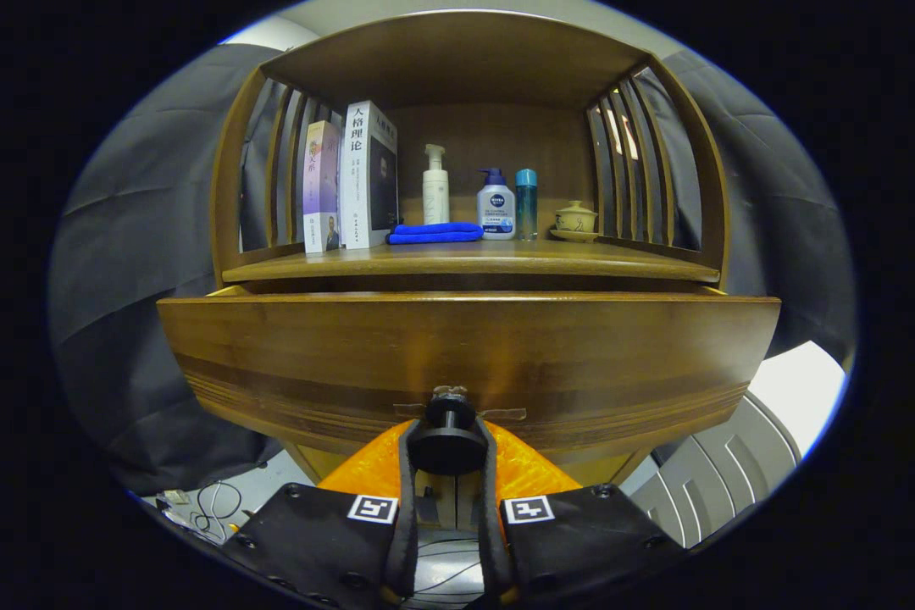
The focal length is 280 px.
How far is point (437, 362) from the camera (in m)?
0.13
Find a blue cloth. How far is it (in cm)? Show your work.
Position in the image: (449, 231)
Edges: (389, 235), (482, 231)
Span in pixels = sqrt((482 - 389)**2 + (235 - 231)**2) = 93 px
Actual span ~ 13.1 cm
Depth = focal length * actual span / span in pixels = 280 * 13.1 / 93 = 39.4 cm
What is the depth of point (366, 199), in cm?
31.8
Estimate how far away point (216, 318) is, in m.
0.14
